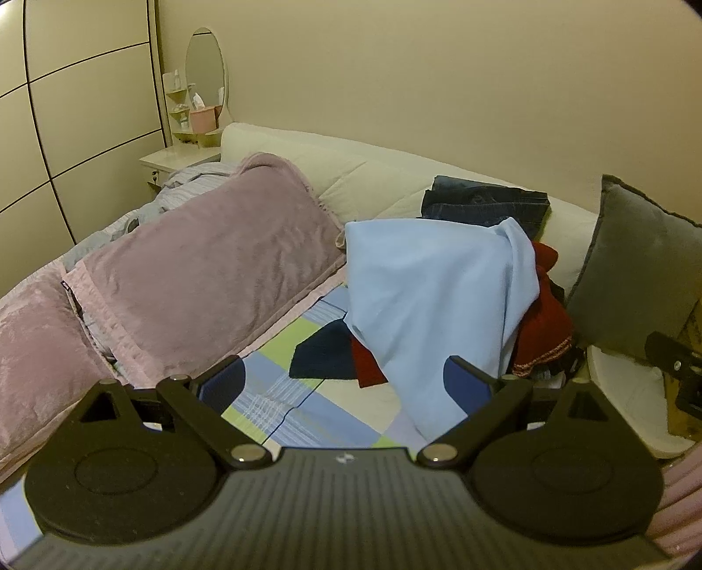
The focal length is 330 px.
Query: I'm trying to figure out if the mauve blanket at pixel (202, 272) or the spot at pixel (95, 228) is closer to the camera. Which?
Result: mauve blanket at pixel (202, 272)
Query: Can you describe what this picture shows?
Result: A black gripper is in front of a bed with pillows, a light blue cloth and some dark and red clothes on it.
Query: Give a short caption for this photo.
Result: Gripper above a cluttered bed
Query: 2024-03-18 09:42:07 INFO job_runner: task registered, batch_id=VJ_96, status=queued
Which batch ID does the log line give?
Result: The batch ID in the log line is VJ_96.
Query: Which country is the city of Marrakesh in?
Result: Morocco
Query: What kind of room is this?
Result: A bedroom
